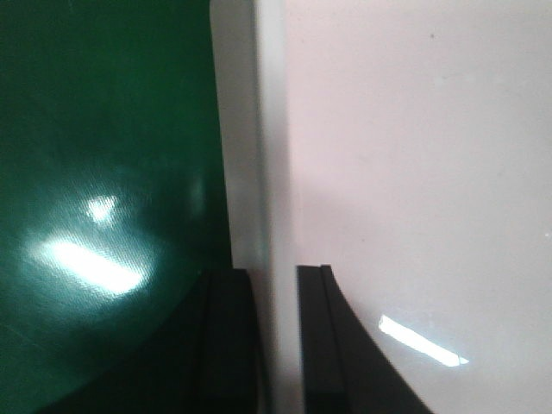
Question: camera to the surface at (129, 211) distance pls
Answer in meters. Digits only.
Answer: 0.198

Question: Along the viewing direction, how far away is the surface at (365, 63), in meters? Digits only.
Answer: 0.183

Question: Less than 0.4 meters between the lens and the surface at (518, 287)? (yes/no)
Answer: Yes.

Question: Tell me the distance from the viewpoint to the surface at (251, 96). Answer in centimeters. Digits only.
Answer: 12.0

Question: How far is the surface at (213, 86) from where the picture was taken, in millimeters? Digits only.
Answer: 193

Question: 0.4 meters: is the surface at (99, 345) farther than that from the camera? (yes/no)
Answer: No.

